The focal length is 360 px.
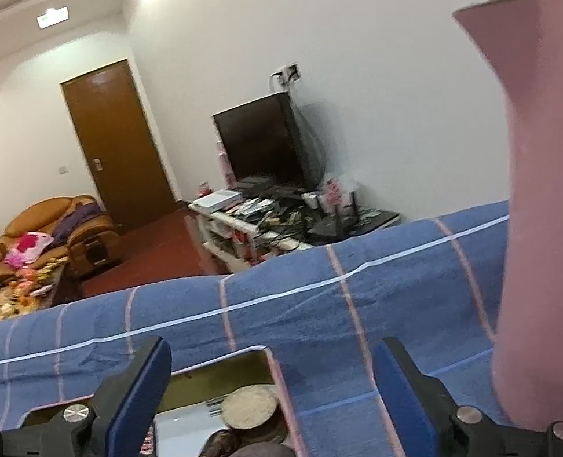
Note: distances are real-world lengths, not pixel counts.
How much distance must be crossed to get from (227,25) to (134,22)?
230.4 centimetres

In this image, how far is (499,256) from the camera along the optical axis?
227mm

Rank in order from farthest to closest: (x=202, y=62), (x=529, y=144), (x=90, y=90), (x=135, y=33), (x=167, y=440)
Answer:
(x=90, y=90)
(x=135, y=33)
(x=202, y=62)
(x=167, y=440)
(x=529, y=144)

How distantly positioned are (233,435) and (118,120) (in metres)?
4.42

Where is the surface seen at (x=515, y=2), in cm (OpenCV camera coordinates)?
(7.3, -7.2, 7.6)

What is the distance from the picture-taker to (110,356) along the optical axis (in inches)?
10.26

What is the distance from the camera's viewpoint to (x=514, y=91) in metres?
0.10

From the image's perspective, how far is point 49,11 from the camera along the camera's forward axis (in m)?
2.64

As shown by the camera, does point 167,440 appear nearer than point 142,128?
Yes

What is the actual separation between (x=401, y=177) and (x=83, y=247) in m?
2.78

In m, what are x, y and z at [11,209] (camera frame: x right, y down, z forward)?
(-3.131, -0.266, 3.282)

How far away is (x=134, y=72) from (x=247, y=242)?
10.958ft

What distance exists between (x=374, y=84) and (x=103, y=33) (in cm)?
399.6

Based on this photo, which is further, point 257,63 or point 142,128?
point 142,128

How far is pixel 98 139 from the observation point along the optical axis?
12.367ft

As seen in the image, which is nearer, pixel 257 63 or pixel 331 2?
pixel 331 2

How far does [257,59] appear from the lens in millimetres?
1697

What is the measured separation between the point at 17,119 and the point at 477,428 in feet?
15.20

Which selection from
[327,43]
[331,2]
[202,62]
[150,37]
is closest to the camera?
[331,2]

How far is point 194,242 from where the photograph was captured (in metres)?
3.13

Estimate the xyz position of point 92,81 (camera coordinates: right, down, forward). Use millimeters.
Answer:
(-2261, -1811, 3617)

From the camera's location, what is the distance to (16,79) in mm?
3100

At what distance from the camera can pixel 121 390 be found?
8.0cm
